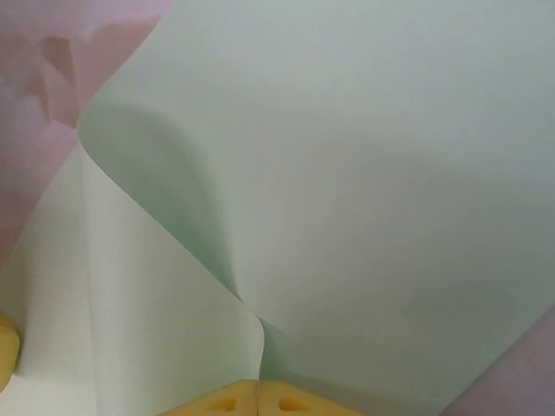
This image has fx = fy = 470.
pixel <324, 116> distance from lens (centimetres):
9.1
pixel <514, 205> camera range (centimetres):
8.1
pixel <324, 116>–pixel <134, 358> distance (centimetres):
6.4
